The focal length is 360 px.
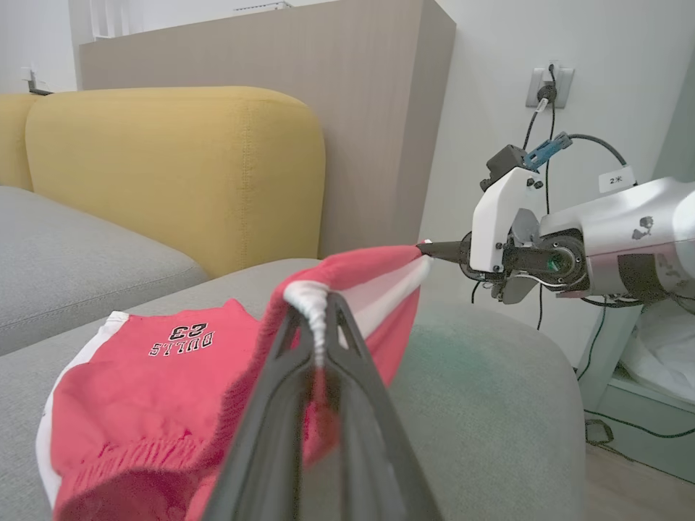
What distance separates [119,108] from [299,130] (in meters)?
0.493

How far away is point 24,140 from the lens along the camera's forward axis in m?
1.166

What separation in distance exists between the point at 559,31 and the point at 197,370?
106.4 cm

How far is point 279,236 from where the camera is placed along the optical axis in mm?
802

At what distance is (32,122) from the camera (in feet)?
3.690

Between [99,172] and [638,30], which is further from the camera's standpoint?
[99,172]

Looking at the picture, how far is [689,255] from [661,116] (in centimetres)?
84.9

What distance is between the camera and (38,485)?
7.13 inches

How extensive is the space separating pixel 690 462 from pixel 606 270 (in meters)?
0.876

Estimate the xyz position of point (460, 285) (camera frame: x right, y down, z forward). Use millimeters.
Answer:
(344, 78, 1110)

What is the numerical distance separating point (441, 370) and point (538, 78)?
2.791 ft

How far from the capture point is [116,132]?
2.818 feet

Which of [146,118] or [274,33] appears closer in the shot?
[146,118]

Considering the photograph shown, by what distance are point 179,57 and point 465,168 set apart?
96.3cm

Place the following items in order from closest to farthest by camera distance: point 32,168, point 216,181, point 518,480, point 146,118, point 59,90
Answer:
point 518,480 < point 216,181 < point 146,118 < point 32,168 < point 59,90

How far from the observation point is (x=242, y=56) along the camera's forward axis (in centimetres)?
100.2

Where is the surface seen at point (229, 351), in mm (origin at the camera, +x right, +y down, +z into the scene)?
(-107, 82, 308)

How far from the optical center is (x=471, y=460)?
0.896 ft

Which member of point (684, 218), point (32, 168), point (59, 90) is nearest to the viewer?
point (684, 218)

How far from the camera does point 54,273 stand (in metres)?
0.511

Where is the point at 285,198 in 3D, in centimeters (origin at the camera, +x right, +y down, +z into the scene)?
(-13.9, -13.8, 79.0)

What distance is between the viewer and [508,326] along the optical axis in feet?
1.679

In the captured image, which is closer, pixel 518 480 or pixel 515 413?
pixel 518 480
